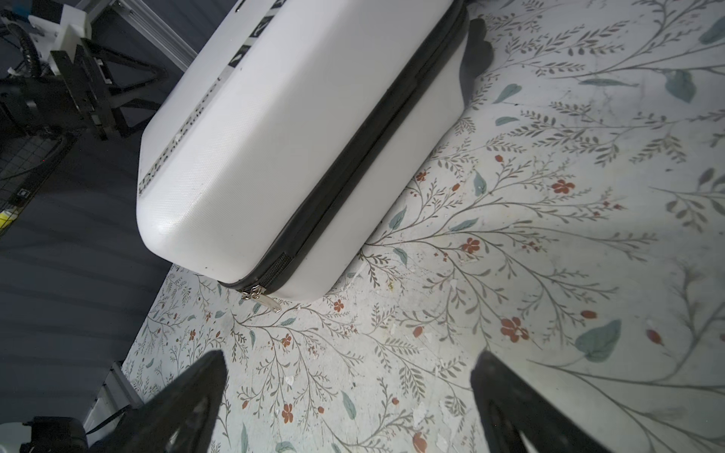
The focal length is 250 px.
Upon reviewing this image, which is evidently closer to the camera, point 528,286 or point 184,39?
point 528,286

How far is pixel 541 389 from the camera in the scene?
0.595 feet

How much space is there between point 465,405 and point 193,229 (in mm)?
242

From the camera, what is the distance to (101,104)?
11.45 inches

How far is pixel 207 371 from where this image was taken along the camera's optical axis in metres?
0.081

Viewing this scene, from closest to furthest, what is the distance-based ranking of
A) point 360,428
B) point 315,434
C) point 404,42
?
point 404,42, point 360,428, point 315,434

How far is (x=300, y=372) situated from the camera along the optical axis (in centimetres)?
30.2

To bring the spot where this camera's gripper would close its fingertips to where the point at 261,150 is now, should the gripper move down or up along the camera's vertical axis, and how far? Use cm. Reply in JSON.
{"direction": "up", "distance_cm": 9.7}

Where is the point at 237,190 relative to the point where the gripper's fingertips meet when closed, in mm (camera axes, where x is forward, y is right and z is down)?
(87, -79, -71)

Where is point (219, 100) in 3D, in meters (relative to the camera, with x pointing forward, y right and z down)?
(0.184, -0.094, -0.082)

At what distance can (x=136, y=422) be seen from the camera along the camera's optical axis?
61mm

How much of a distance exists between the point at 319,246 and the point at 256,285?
6.7 cm

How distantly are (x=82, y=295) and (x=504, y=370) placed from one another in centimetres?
81.0

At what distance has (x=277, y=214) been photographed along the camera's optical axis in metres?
0.207

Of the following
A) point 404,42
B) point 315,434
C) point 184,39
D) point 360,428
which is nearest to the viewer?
point 404,42

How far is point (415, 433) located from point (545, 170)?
0.250 m

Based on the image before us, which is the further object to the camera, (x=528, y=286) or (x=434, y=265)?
(x=434, y=265)

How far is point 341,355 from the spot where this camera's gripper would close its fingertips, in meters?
0.206

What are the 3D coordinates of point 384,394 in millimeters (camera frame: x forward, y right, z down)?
(239, 33, 152)

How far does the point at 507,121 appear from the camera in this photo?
0.284 metres

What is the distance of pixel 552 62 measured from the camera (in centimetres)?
28.3

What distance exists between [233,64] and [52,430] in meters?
0.476

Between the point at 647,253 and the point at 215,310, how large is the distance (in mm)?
543

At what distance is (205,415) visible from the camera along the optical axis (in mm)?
81

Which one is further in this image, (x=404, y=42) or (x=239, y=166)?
(x=404, y=42)

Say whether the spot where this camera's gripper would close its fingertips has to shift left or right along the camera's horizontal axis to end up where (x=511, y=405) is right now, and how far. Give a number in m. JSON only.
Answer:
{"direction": "right", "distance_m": 0.049}

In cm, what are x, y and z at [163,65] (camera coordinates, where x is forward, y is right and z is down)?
(68.4, -50.0, -39.4)
